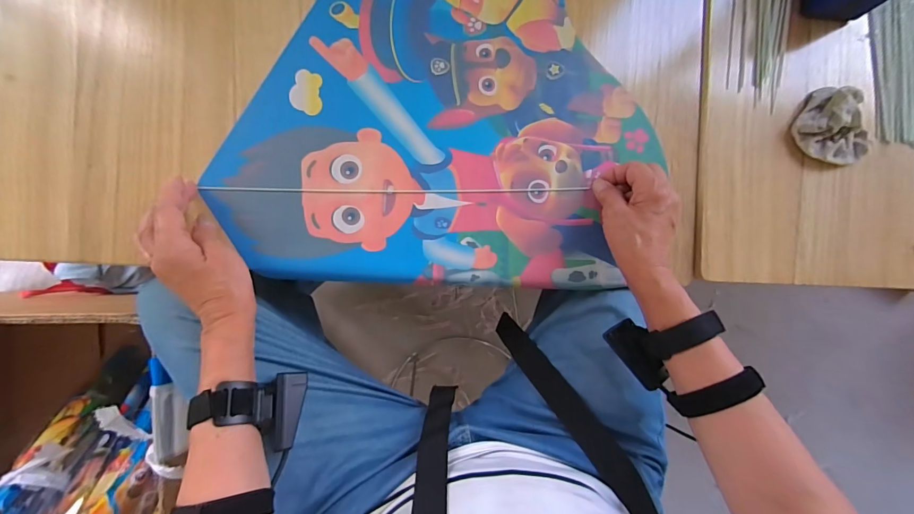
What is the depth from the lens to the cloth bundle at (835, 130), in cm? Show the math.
Edge pixels: (789, 131), (868, 131)
Real span parallel to the image plane ≈ 9.0 cm
Apparent span = 868 - 789 = 79 px
Focal length ≈ 390 px
Depth = focal length × real span / apparent span = 390 × 9.0 / 79 = 44.4 cm
